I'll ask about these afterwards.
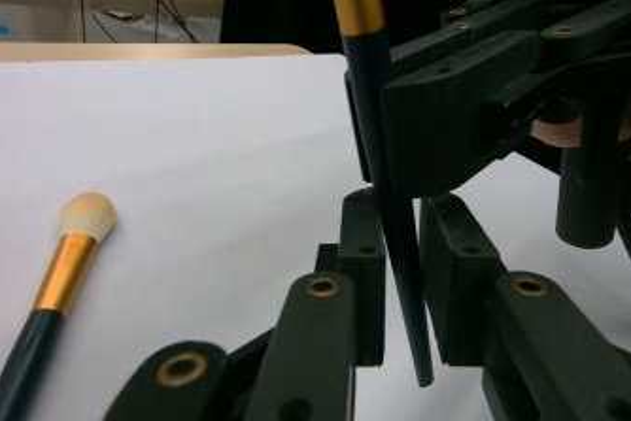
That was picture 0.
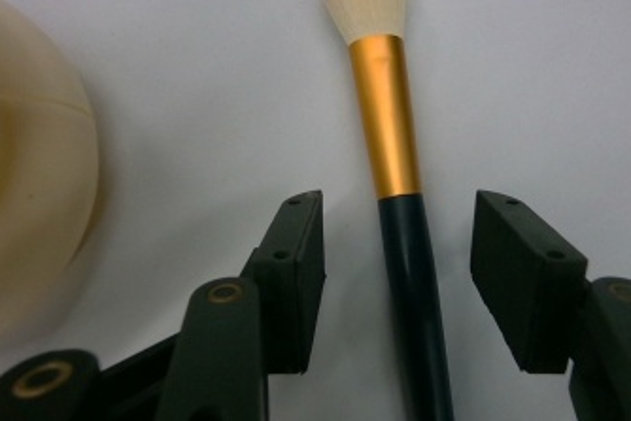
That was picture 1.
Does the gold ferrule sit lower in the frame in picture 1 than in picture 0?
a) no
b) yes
a)
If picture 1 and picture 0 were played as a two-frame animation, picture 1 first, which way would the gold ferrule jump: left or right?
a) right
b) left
b)
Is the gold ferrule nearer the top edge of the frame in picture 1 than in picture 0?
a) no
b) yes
b)
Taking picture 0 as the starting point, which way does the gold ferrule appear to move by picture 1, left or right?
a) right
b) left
a)
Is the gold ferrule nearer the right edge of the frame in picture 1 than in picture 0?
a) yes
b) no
a)
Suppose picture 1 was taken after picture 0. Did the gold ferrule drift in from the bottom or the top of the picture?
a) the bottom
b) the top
a)
